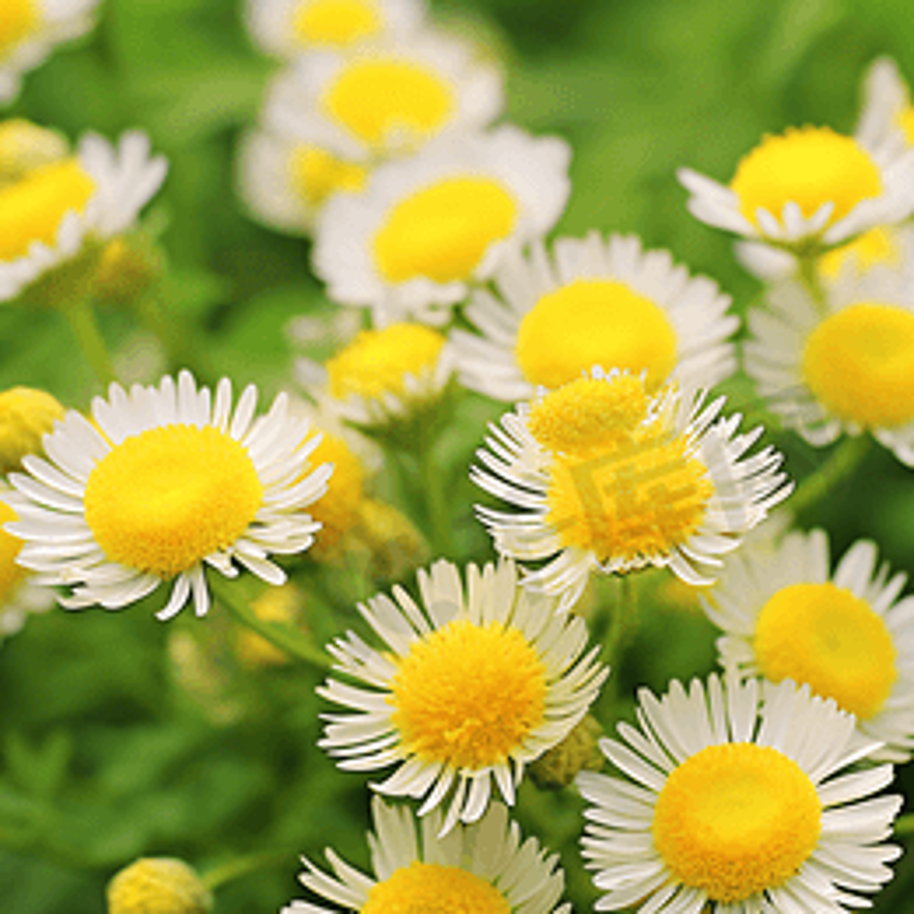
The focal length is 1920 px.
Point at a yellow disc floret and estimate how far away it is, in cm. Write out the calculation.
Pixel: (173, 499)
Opposite edges: (85, 523), (253, 471)
Span in the image = √((253 − 85)² + (523 − 471)²) = 176 px
True span ≈ 1.0 cm
Distance from the camera = focal length × true span / span in the image = 1920 × 1.0 / 176 = 10.9 cm
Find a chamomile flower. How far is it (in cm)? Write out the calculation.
Pixel: (166, 495)
Opposite edges: (8, 530), (323, 471)
Span in the image = √((323 − 8)² + (530 − 471)²) = 320 px
True span ≈ 1.9 cm
Distance from the camera = focal length × true span / span in the image = 1920 × 1.9 / 320 = 11.4 cm
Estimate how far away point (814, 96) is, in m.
0.175
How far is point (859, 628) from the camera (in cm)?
11.8
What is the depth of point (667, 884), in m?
0.106
